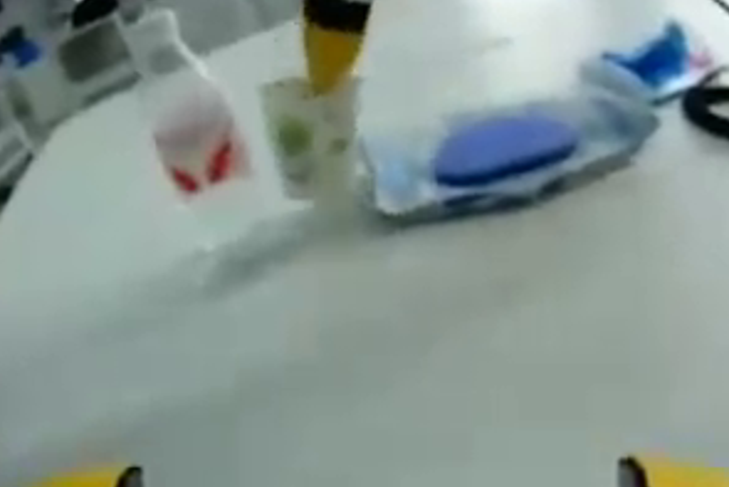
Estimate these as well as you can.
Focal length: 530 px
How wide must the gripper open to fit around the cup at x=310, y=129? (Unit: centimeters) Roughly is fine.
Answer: Approx. 6 cm.
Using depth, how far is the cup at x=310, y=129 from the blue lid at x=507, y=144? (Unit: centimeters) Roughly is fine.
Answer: Approx. 15 cm.
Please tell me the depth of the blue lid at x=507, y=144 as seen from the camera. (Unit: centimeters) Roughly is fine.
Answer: Approx. 38 cm.
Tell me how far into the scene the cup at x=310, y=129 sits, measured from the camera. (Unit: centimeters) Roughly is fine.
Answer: Approx. 33 cm.
